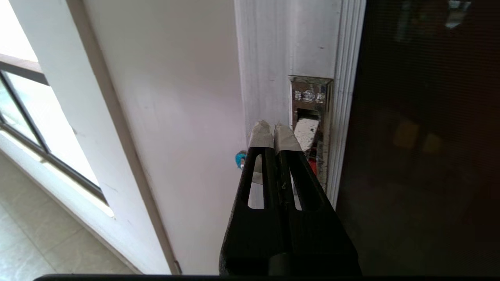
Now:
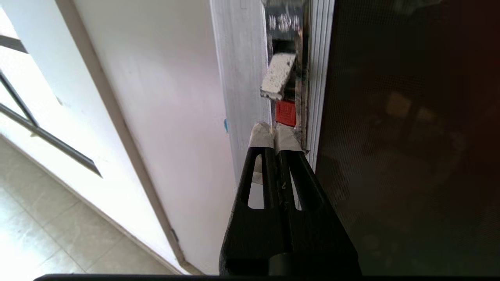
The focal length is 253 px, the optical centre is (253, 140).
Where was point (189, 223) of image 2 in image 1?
[195, 256]
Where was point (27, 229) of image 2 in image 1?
[27, 257]
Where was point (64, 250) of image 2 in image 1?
hidden
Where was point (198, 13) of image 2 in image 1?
[215, 58]
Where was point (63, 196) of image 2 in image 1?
[66, 223]
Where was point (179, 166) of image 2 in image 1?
[188, 198]
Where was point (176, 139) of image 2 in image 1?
[186, 172]
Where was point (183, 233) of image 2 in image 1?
[187, 266]
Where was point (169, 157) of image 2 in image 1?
[178, 189]
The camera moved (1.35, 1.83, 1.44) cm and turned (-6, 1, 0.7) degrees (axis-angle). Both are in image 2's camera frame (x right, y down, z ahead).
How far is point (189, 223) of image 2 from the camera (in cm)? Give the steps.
Match in image 1: (195, 256)
Lens distortion: small
With the camera's turn undone = (195, 256) rotated by (6, -1, -0.7) degrees = (194, 226)
Parallax in x = 194 - 189 = 5 px, too small to triangulate
Depth ≈ 98.4 cm
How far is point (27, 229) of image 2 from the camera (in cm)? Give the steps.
Match in image 1: (27, 257)
Lens distortion: too large to triangulate
Depth ≈ 185.5 cm
